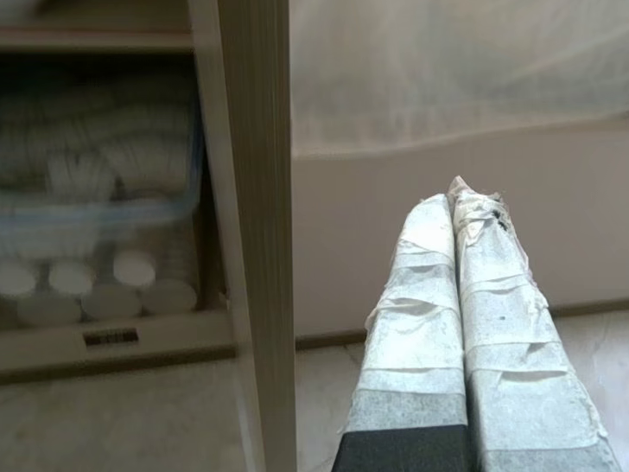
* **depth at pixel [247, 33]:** 0.14 meters
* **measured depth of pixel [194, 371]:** 0.93 meters
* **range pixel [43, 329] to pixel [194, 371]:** 0.22 meters
